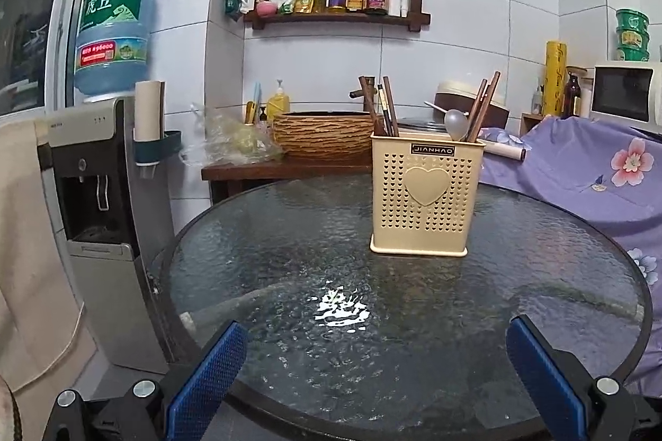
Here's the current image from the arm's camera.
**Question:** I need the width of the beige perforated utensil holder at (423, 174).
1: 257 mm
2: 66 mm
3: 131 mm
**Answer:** 3: 131 mm

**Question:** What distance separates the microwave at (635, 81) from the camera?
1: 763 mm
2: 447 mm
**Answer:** 1: 763 mm

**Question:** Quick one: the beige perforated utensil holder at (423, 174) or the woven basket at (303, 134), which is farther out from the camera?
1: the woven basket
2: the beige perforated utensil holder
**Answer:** 1: the woven basket

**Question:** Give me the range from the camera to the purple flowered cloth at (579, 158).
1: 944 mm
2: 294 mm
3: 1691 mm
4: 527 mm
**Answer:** 1: 944 mm

